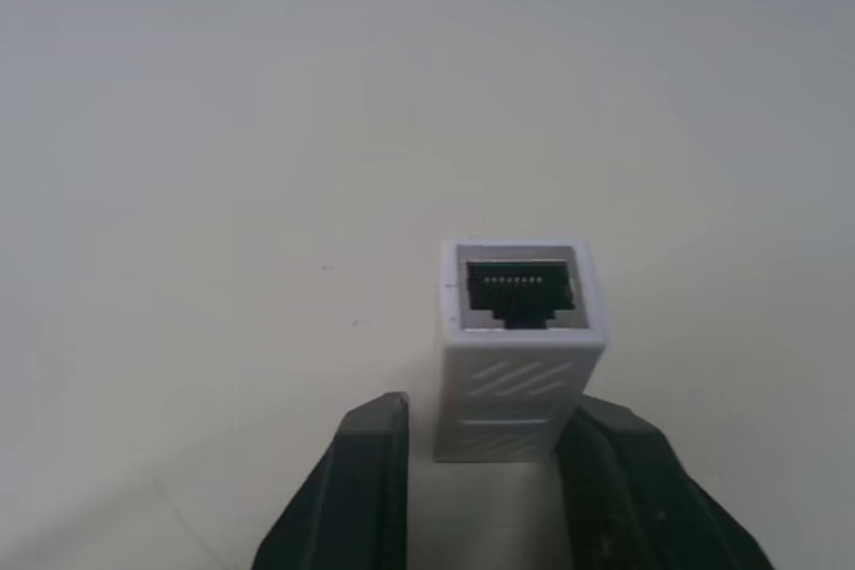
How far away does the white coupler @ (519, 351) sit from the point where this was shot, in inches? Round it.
3 in
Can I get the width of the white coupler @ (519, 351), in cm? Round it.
2 cm
